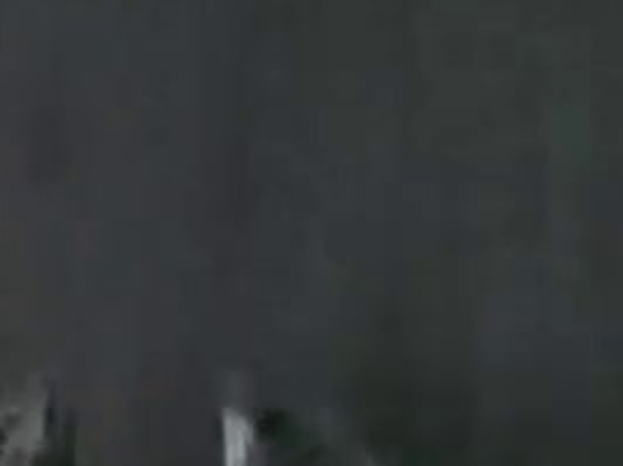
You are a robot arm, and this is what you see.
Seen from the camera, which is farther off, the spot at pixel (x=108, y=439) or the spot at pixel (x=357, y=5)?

spot at pixel (x=357, y=5)

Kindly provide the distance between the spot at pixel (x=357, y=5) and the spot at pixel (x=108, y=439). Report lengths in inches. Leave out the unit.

3.4

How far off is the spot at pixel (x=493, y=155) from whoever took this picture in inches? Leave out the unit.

7.3

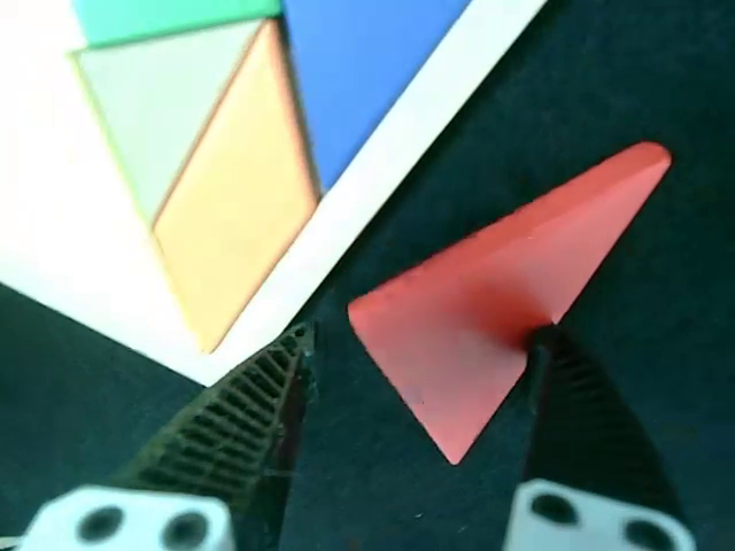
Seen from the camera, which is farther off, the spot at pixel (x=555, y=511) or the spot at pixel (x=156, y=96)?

spot at pixel (x=156, y=96)

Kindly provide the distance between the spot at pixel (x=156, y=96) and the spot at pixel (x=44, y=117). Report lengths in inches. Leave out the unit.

0.9

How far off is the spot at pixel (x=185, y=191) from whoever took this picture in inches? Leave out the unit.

4.3

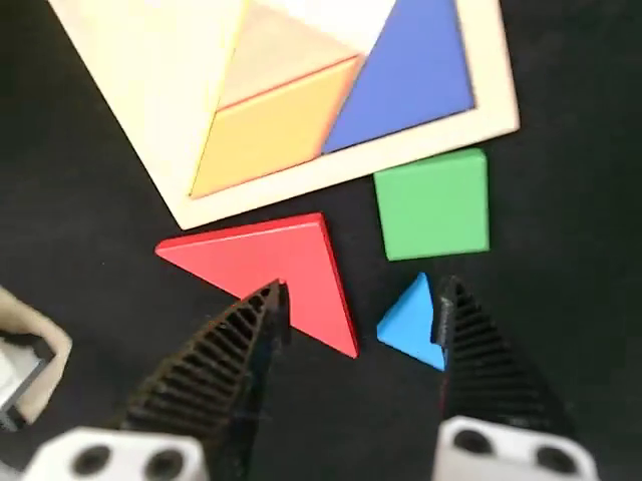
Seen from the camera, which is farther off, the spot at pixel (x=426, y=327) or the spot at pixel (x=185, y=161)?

spot at pixel (x=426, y=327)

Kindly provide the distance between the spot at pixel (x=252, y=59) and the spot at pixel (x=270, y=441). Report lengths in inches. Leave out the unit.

7.6

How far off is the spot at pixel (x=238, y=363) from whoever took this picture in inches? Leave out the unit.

3.9

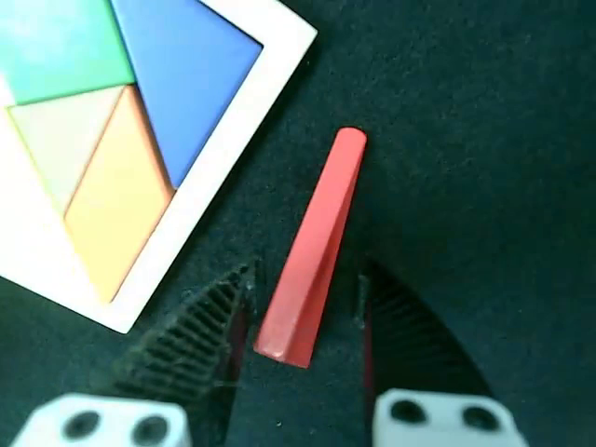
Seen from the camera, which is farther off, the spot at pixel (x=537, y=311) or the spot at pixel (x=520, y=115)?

spot at pixel (x=537, y=311)

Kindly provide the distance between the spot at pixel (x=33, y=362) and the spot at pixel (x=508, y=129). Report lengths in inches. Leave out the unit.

7.6

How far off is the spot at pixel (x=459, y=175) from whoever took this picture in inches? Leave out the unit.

5.4

